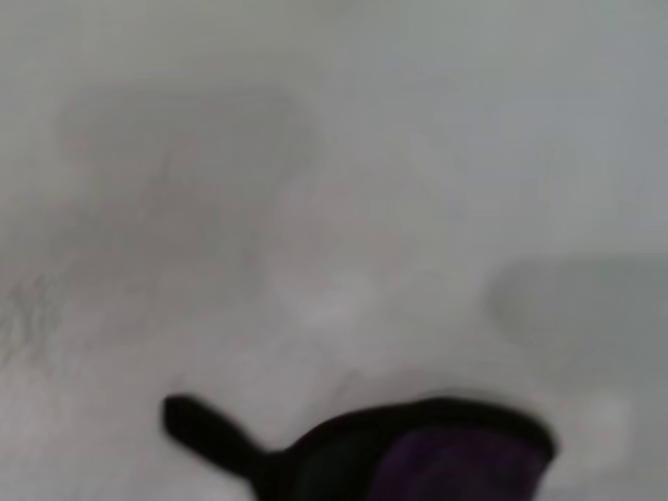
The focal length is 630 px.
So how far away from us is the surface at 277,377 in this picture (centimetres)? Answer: 29.3 centimeters.
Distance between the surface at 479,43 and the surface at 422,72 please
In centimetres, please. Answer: 3.3 centimeters.
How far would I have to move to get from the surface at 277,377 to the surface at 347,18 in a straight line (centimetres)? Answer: 17.7 centimeters.
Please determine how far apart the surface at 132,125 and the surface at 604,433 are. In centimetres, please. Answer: 27.5 centimeters.
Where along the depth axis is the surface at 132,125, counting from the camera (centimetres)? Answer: 30.0 centimeters.
